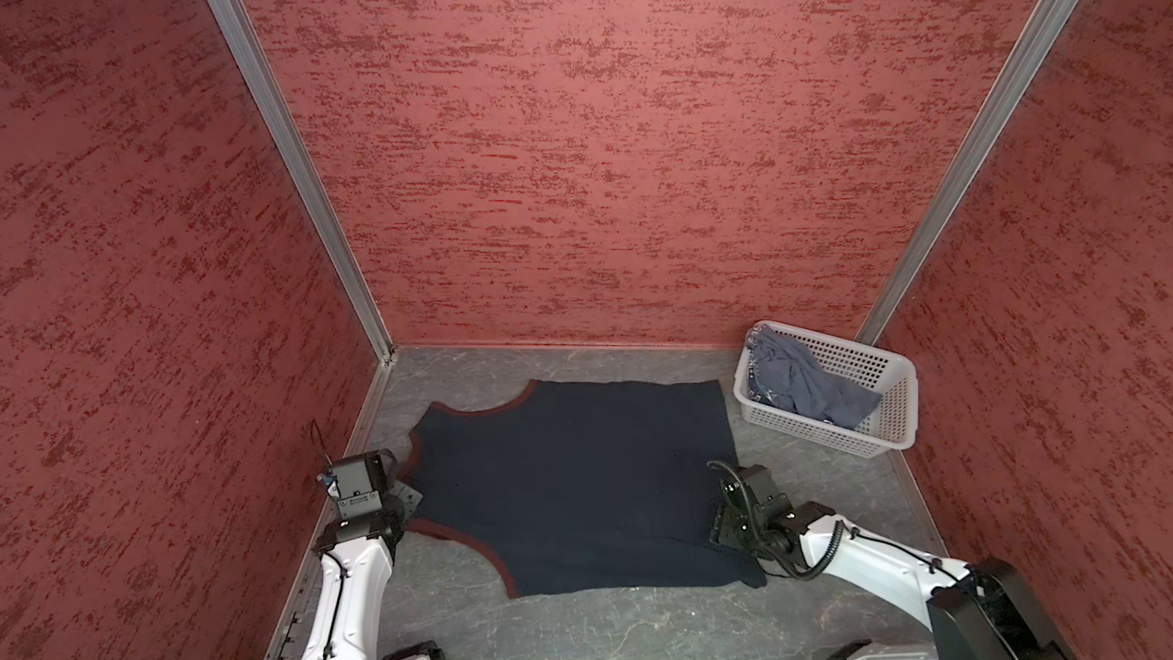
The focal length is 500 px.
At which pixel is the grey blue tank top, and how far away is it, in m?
(782, 372), 1.037 m
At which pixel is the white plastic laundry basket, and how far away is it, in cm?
(828, 390), 109.3 cm
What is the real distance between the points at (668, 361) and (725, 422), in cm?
22.4
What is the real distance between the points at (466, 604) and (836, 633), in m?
0.624
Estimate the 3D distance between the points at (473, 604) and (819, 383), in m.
0.830
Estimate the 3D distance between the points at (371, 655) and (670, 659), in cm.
51.0
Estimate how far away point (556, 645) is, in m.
0.808
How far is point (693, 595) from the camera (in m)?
0.863
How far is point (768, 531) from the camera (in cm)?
67.5
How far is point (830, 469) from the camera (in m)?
1.030
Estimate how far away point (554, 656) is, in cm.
79.8
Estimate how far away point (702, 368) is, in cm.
121.1
